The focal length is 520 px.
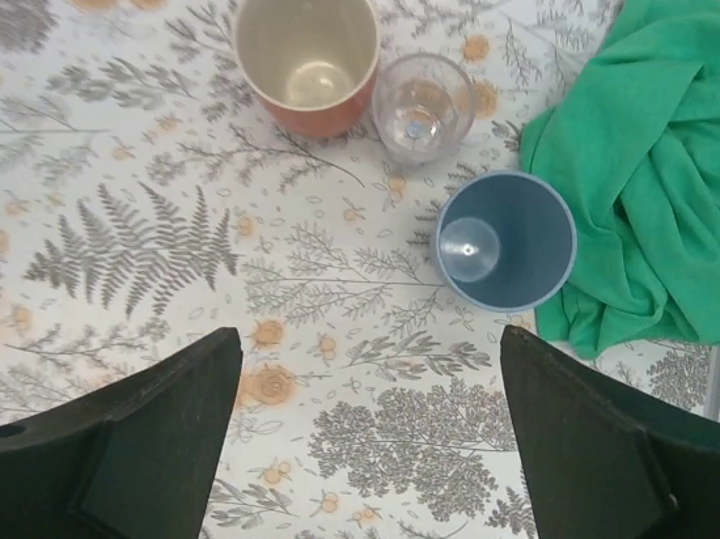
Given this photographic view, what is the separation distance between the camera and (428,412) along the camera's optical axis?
0.381 meters

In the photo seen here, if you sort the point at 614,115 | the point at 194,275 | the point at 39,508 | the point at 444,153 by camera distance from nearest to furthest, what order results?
the point at 39,508 → the point at 614,115 → the point at 444,153 → the point at 194,275

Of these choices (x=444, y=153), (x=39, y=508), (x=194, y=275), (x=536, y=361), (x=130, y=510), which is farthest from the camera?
(x=194, y=275)

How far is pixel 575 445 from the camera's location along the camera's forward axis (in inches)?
3.67

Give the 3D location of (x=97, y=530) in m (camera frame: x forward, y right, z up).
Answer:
(0.075, -0.038, -0.038)

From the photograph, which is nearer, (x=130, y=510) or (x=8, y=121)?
(x=130, y=510)

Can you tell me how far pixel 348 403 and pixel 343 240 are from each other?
0.399 feet

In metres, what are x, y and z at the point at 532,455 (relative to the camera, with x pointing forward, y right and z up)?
(0.120, 0.041, -0.044)

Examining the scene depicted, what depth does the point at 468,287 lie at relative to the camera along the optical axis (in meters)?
0.365

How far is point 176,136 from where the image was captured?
0.384 m

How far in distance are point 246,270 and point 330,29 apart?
175mm

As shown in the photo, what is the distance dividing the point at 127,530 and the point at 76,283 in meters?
0.347

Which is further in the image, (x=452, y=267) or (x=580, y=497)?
(x=452, y=267)

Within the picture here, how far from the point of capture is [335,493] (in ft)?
1.251

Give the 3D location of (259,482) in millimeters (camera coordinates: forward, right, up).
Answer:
(382, -74, -158)

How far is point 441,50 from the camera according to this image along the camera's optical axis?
382 millimetres

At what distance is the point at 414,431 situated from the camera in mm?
381

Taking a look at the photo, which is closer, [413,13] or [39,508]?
[39,508]

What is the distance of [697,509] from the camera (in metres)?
0.058

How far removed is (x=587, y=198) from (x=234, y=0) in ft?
0.957

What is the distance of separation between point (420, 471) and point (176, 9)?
0.390 meters

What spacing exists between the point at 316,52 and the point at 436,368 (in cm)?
24.3

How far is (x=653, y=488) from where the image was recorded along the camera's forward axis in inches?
2.62
